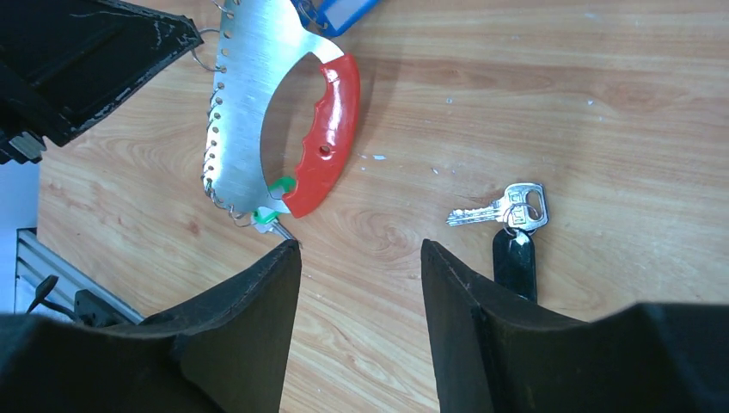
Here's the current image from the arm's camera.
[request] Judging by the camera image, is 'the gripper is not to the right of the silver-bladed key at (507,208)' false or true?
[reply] true
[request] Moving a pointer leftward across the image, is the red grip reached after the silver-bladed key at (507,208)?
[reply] yes
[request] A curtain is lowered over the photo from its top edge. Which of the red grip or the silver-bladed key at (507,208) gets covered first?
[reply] the red grip
